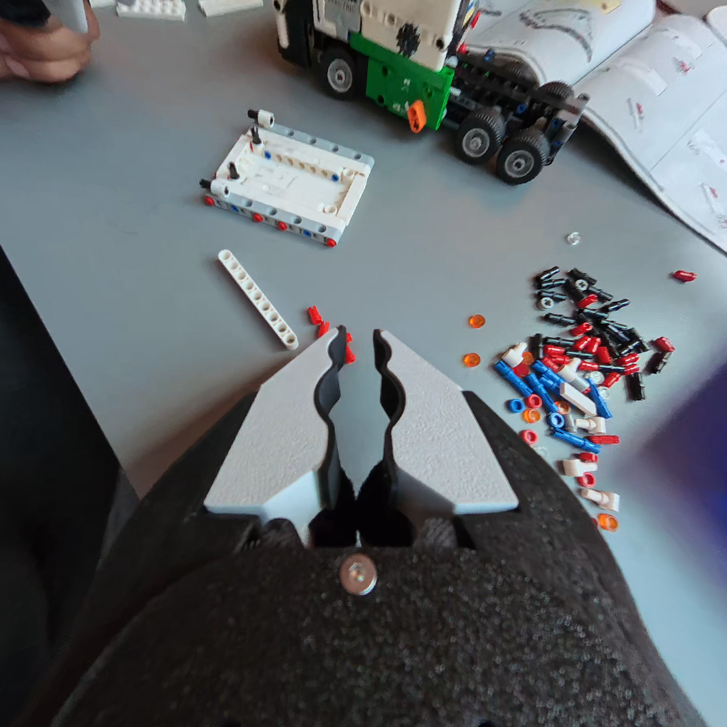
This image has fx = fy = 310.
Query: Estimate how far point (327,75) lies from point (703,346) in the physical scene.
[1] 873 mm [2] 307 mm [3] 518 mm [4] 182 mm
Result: [2]
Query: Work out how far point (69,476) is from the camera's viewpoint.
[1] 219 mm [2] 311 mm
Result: [1]
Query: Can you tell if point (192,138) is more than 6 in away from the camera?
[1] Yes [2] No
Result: [1]
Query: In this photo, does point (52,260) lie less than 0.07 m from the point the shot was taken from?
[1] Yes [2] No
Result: [2]
